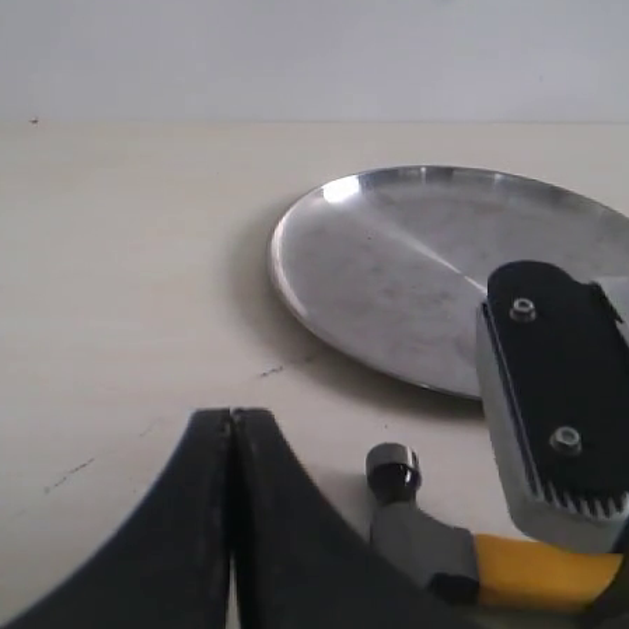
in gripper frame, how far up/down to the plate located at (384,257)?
82 millimeters down.
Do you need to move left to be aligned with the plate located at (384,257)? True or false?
False.
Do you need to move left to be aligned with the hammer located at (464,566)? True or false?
False.
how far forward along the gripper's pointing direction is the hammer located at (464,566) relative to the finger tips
102 millimeters.
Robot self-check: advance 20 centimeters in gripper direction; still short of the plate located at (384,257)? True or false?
True.
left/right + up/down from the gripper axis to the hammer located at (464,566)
86 millimeters to the right / 118 millimeters down.
